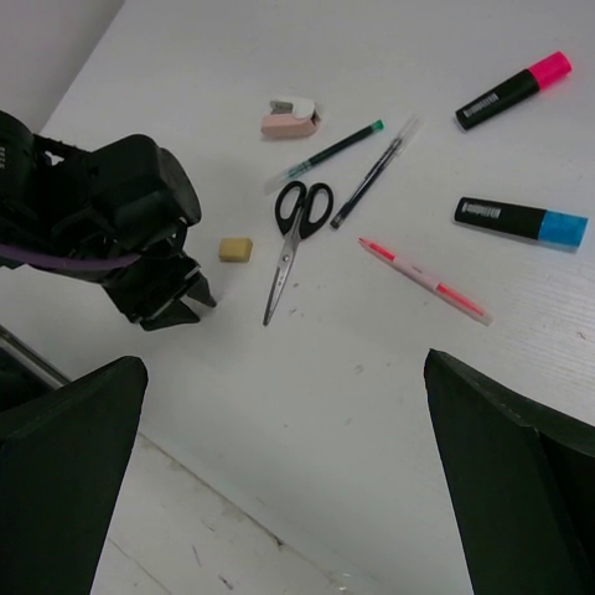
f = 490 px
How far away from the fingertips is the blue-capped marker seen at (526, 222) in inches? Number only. 13.1
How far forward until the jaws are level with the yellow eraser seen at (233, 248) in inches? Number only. 11.6
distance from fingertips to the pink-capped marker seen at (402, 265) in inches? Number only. 12.3
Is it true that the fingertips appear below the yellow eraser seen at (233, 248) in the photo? yes
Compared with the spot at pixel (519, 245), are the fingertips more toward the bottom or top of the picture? bottom
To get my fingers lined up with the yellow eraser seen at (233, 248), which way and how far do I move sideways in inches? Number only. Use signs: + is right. -2.5
